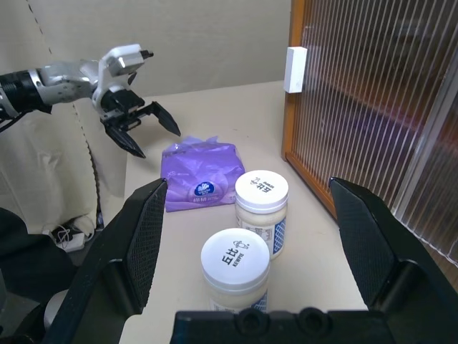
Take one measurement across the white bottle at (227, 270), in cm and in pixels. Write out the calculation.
Physical span ≈ 4.4 cm
Edges: (202, 270), (268, 270)
Span in the image = 268 − 202 = 66 px
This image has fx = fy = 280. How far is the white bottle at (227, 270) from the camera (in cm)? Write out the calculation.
Distance from the camera = focal length × physical span / span in the image = 280 × 4.4 / 66 = 18.7 cm
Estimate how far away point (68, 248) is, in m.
1.09
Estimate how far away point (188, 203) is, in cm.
34.7
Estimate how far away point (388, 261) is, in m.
0.07
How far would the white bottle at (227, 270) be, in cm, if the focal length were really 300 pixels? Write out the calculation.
Distance from the camera = focal length × physical span / span in the image = 300 × 4.4 / 66 = 20.0 cm
